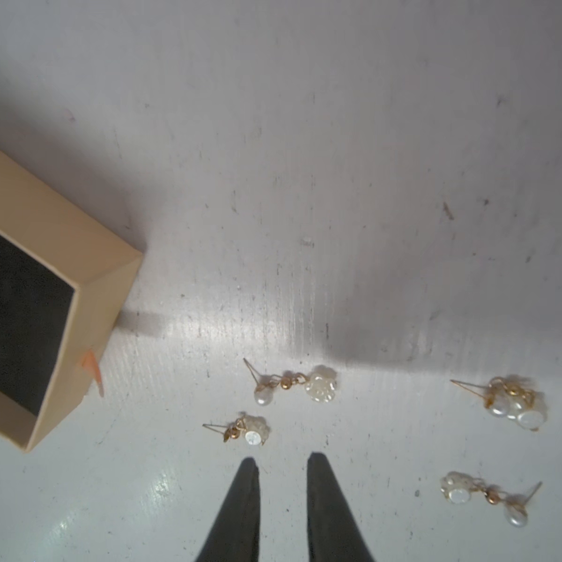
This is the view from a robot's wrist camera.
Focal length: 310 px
Tell me the gap between the fingertips and the flower-shaped silver earring at <457, 484>. [centimeters]

8.5cm

